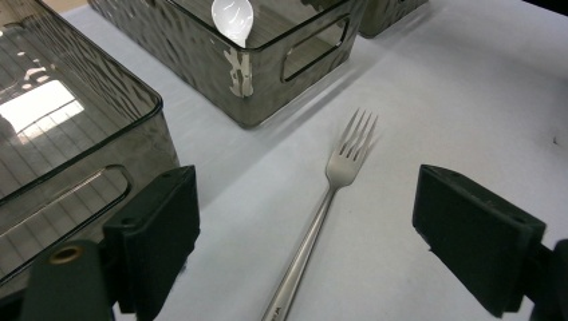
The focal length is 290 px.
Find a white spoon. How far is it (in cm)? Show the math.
Location: (229, 15)
Endpoints: (216, 24), (251, 24)
Span in pixels = 251 - 216 = 35 px
Physical span: about 3.5 cm
Depth = focal length * physical span / span in pixels = 290 * 3.5 / 35 = 29.0 cm
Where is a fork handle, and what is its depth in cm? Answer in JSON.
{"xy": [280, 304], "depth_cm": 16.7}
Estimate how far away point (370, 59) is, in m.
0.31
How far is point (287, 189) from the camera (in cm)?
21.2
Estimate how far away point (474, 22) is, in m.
0.37
